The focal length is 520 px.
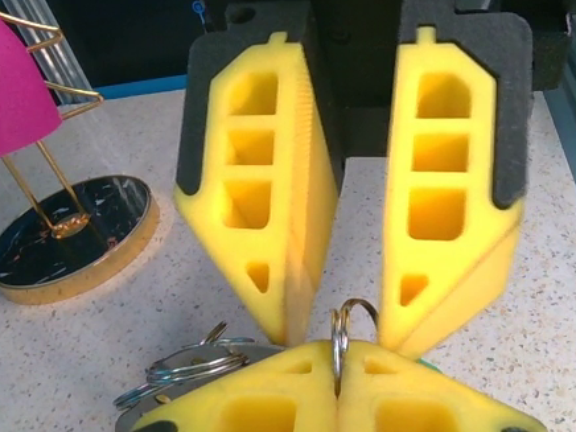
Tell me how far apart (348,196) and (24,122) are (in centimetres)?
25.2

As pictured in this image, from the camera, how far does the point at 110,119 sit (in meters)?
0.714

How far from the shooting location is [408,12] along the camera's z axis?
0.339 ft

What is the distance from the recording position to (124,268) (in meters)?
0.458

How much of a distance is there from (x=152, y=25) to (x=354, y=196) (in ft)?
1.570

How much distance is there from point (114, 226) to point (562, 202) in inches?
14.86

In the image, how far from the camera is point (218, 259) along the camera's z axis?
10.3cm

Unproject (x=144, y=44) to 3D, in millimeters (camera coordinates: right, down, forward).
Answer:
(-216, -260, 780)

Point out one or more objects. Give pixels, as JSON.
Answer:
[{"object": "small silver keyring", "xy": [354, 315]}]

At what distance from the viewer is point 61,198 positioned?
0.535 meters

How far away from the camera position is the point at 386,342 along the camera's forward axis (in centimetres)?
9.1

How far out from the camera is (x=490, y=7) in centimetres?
10.0

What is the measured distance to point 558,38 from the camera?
0.122 m

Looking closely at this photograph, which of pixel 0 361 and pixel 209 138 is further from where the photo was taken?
pixel 0 361

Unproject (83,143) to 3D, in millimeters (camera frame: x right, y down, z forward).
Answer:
(-261, -94, 679)

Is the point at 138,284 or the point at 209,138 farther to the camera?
the point at 138,284

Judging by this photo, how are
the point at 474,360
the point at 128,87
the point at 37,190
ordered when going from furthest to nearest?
the point at 128,87, the point at 37,190, the point at 474,360

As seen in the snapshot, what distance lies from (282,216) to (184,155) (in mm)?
26
